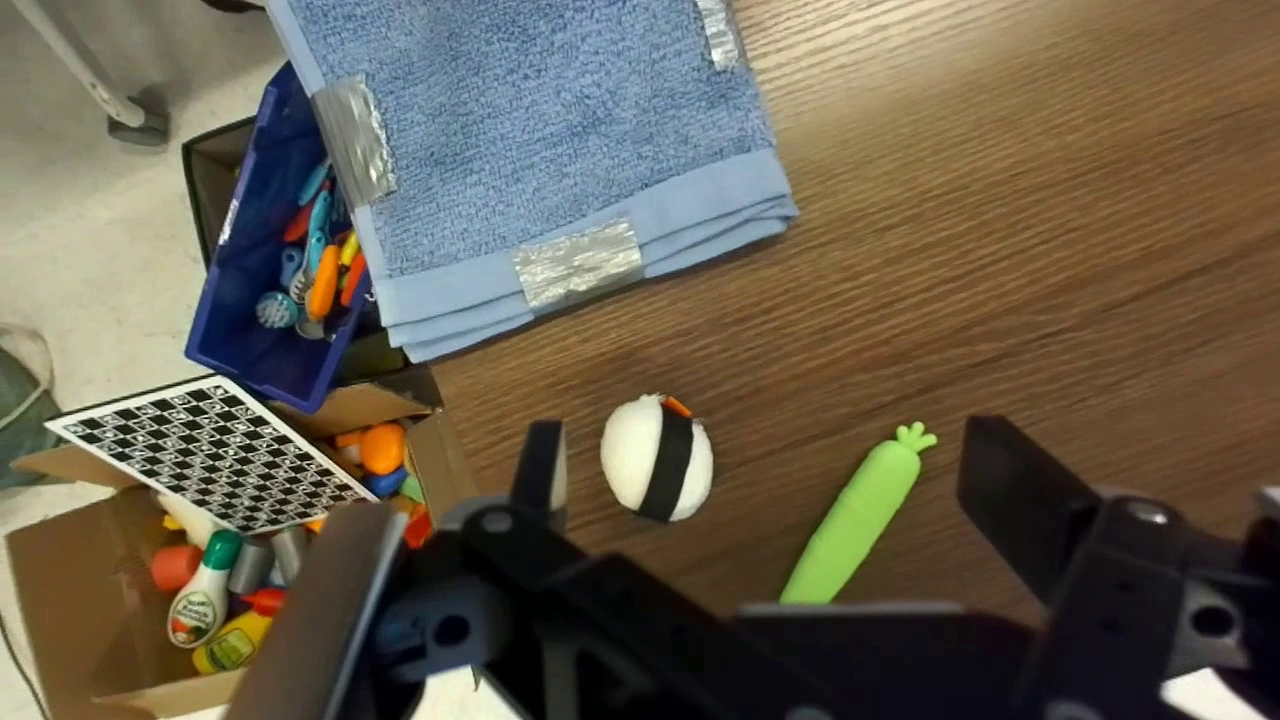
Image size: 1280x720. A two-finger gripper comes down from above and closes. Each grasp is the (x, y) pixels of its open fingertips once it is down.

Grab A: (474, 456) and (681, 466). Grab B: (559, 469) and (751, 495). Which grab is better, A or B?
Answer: B

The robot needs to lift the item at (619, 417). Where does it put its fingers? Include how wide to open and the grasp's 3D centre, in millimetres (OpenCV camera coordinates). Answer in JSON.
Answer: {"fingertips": [[581, 444], [736, 454]], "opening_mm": 63, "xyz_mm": [7, 36, 296]}

